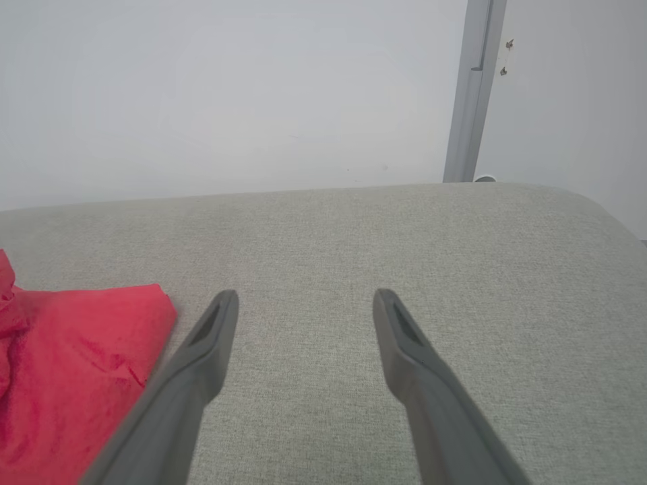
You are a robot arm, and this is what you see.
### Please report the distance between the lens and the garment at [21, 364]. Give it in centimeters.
19.1

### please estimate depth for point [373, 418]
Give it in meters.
0.208

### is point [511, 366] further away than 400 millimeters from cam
no

